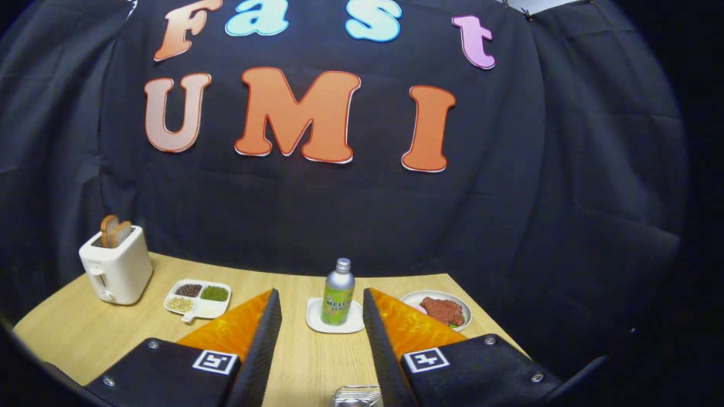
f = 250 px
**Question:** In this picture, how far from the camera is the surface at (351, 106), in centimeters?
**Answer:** 67.3 cm

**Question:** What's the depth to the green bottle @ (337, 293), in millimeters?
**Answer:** 478 mm

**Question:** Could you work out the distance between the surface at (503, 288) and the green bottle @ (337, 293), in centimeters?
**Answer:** 80.7 cm

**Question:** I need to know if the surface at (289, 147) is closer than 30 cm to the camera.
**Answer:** no

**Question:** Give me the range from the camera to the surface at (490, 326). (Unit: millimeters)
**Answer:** 498 mm

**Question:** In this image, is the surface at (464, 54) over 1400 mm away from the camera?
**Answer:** no

